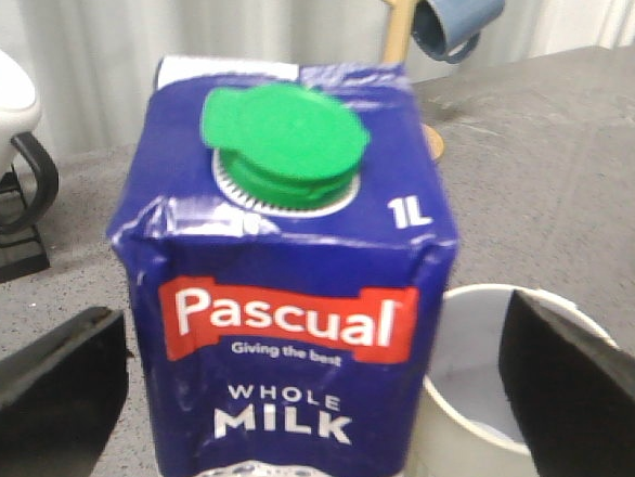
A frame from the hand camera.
Query: What is the depth value of the spot at pixel 469,216, in metres? Digits only.
Result: 0.45
Query: In terms of depth, which comes first from the camera: the spot at pixel 140,205 or the spot at pixel 557,90?
Result: spot at pixel 140,205
Query: Camera-wise, the spot at pixel 629,130 or the spot at pixel 309,348, which is closer?
Result: spot at pixel 309,348
Query: How far is it from the spot at pixel 557,90 over to the spot at pixel 309,348, in metres? Digits only.
Result: 0.68
Query: The spot at pixel 159,400 — depth, in metres? Digits only.
Result: 0.13
Query: How far away does the spot at pixel 202,414 sit from the point where this was shot, in metres? Digits only.
Result: 0.13
Query: If I drew a straight line from the spot at pixel 629,130 to the spot at pixel 202,414, how long would it be, in metres? Digits only.
Result: 0.62
